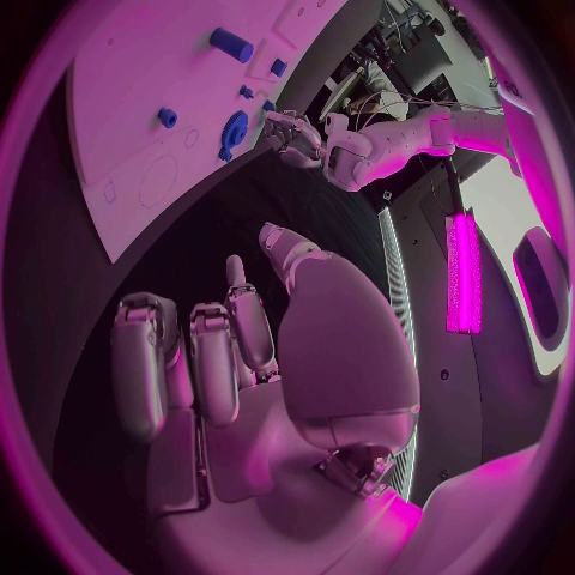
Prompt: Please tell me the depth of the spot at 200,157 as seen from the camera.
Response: ~20.3 centimeters

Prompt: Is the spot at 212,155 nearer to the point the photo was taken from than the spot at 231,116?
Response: Nope

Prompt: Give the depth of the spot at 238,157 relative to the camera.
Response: ~35.1 centimeters

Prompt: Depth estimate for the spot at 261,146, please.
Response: ~44.2 centimeters

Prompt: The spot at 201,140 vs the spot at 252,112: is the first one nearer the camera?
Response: Yep

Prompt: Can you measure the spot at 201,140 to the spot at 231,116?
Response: ~6.4 centimeters

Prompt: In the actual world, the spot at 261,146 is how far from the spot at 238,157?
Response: ~14.1 centimeters

